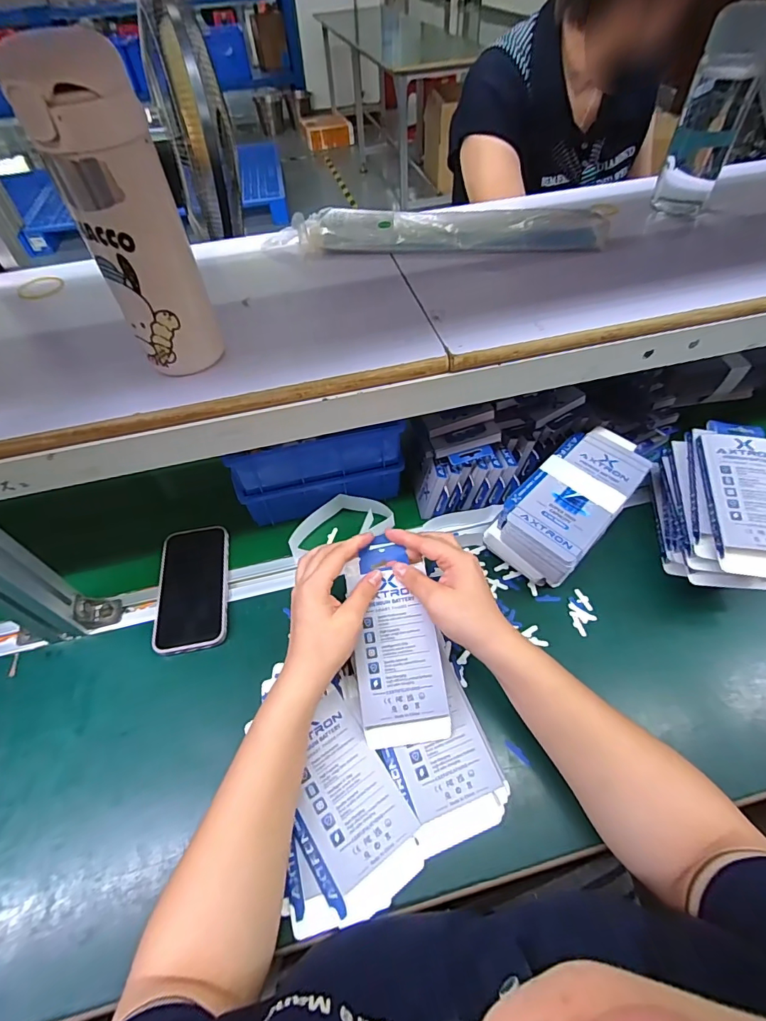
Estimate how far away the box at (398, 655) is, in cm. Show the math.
Endpoints: (380, 535), (410, 745)
Physical size ≈ 19.9 cm
Apparent size = √((410 - 380)² + (745 - 535)²) = 212 px
Focal length ≈ 460 px
Distance from the camera = focal length · physical size / apparent size = 460 · 19.9 / 212 = 43.2 cm
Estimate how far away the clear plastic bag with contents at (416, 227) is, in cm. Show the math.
Endpoints: (275, 234), (608, 232)
Physical size ≈ 37.0 cm
Apparent size = √((608 - 275)² + (234 - 232)²) = 333 px
Distance from the camera = focal length · physical size / apparent size = 460 · 37.0 / 333 = 51.1 cm
